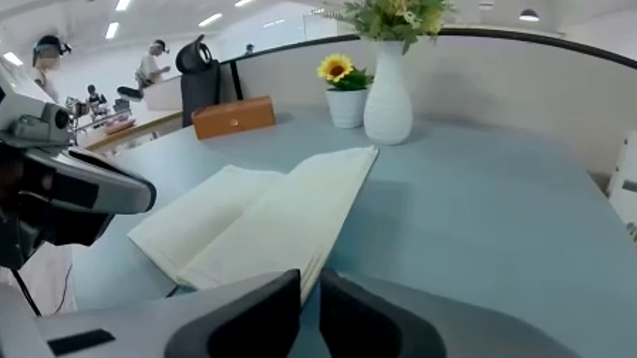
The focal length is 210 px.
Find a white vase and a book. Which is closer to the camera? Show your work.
White vase: at (388, 108), depth: about 39.3 cm
Book: at (218, 218), depth: about 24.8 cm
Comparison: 24.8 < 39.3
Answer: book
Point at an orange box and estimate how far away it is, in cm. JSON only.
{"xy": [226, 118], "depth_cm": 59.5}
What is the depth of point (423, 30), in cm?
31.4
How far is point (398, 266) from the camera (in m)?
0.177
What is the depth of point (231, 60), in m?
0.987
